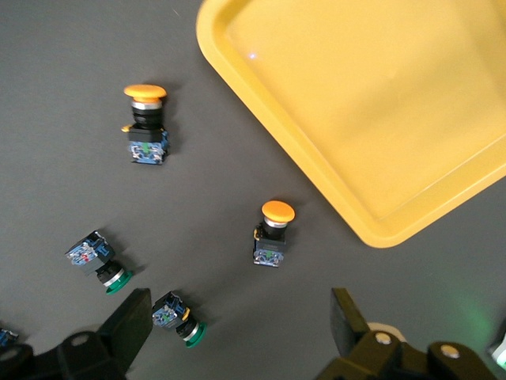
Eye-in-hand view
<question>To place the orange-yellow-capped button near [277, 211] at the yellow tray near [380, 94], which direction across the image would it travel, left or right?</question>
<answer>Right.</answer>
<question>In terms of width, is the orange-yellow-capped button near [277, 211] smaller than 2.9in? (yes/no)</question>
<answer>Yes.</answer>
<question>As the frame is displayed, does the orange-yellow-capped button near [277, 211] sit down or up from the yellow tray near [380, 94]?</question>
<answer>Down.</answer>
